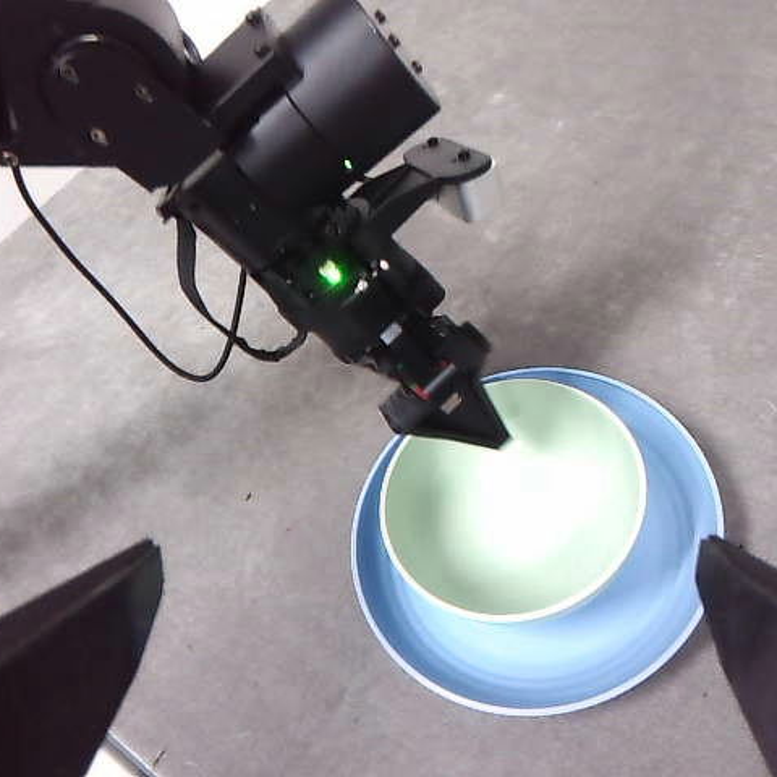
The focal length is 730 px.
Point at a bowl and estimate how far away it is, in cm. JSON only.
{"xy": [522, 504], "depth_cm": 42.2}
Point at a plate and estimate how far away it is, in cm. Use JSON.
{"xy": [546, 666], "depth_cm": 36.7}
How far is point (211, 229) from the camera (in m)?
0.28
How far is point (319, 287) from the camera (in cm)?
30.0
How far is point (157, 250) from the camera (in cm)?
68.5
